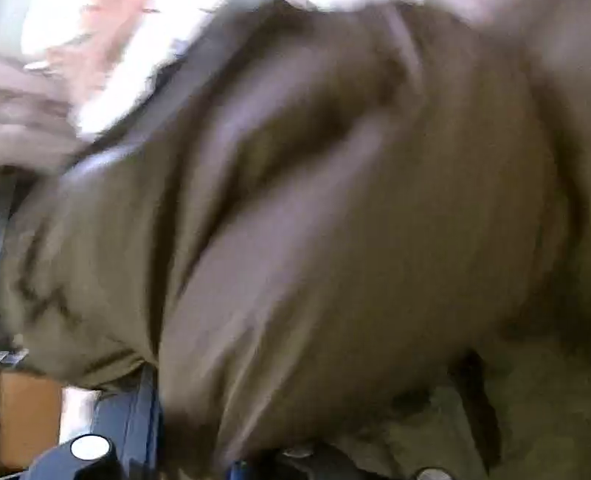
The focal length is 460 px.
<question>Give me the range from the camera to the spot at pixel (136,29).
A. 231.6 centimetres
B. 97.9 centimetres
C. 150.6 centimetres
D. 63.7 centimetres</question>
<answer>B</answer>
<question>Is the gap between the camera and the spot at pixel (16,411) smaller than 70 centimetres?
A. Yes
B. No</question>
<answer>B</answer>
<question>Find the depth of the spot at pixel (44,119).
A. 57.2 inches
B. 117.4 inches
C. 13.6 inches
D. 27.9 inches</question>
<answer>A</answer>
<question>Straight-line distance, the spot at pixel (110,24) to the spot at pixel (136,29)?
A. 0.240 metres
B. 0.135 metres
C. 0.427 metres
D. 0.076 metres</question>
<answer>D</answer>
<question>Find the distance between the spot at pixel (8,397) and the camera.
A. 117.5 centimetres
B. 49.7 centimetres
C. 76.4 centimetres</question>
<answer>A</answer>
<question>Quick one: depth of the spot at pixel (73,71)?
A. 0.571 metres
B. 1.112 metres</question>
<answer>B</answer>
